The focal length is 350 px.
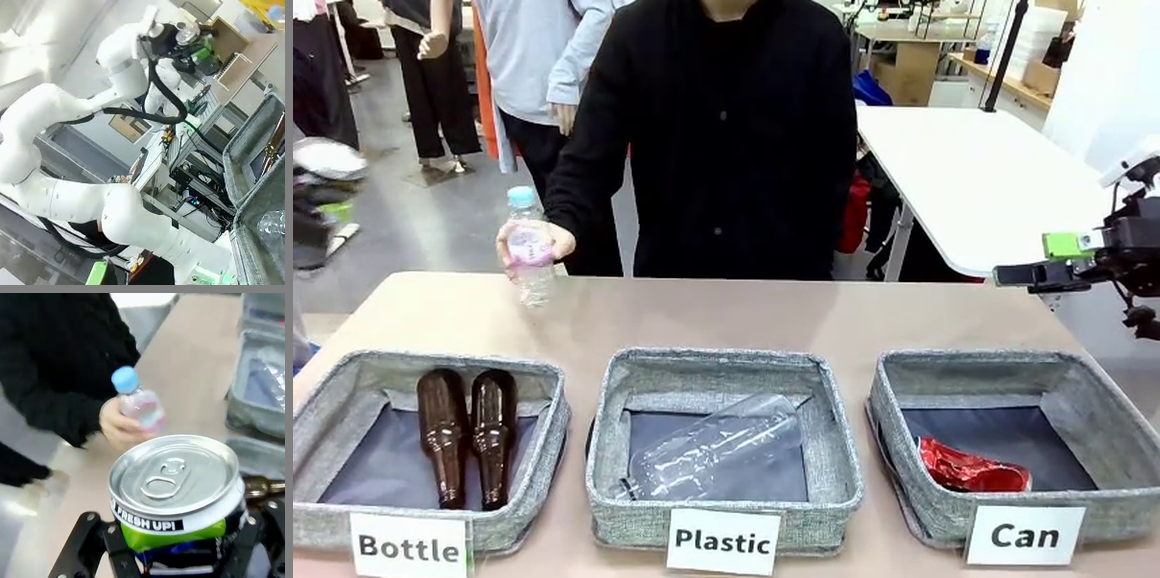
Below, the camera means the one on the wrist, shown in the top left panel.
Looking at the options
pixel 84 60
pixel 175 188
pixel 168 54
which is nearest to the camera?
pixel 168 54

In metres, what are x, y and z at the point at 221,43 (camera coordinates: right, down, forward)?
(0.544, -0.717, 2.397)

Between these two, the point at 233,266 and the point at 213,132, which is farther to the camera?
the point at 213,132

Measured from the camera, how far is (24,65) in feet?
12.766

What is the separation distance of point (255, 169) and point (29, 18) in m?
2.968

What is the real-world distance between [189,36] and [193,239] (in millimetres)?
551

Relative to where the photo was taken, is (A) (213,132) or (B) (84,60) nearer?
(A) (213,132)

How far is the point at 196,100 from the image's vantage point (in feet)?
9.189

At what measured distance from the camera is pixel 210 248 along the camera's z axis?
0.955 m

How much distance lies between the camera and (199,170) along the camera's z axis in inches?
90.47

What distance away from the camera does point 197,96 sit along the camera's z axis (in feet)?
9.402

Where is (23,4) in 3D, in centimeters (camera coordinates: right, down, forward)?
(-107.9, -121.8, 282.3)

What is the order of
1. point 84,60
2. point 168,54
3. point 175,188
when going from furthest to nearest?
point 84,60, point 175,188, point 168,54

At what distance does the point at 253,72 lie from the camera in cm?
203.6

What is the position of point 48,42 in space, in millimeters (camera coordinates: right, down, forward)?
(-1161, -1208, 4044)

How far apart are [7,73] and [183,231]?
10.610 feet

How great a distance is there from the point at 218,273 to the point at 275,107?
1.608ft

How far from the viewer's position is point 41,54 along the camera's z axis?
410.1 cm

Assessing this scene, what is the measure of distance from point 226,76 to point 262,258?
76.14 inches

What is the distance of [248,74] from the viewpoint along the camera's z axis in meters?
2.036

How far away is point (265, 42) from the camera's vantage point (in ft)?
7.114

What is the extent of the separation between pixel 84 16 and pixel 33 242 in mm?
2967
